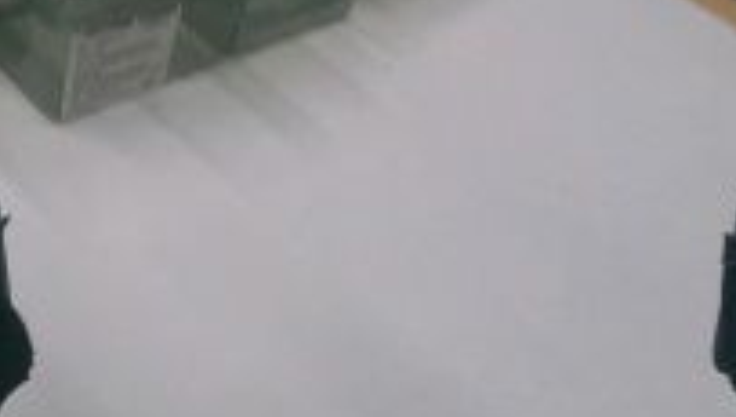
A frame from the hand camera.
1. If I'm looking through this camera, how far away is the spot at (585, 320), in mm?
Roughly 225 millimetres
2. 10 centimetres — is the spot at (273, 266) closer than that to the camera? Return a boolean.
False
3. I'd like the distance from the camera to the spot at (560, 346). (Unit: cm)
Roughly 21.4 centimetres
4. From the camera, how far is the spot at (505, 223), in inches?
Roughly 9.5 inches
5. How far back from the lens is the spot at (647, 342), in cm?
Roughly 22.8 centimetres
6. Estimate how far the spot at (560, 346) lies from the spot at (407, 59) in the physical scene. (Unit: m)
Roughly 0.119 metres
